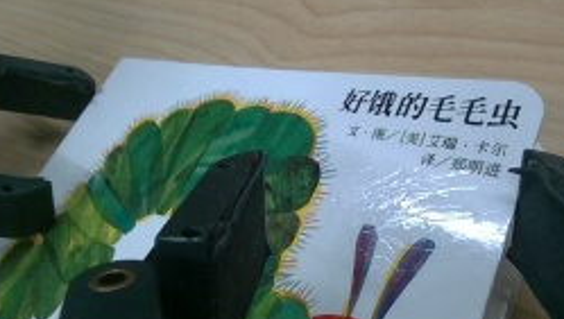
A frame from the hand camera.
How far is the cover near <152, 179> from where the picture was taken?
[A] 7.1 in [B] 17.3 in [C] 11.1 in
A

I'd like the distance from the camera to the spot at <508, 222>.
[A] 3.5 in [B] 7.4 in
A

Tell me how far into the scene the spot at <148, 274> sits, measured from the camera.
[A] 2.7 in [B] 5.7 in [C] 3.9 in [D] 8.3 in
A

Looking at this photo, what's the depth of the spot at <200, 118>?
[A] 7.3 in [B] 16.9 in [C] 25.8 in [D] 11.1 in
A

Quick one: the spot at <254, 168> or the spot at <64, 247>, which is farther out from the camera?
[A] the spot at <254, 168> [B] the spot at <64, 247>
B

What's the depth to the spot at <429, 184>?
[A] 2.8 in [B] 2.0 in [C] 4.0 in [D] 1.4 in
C

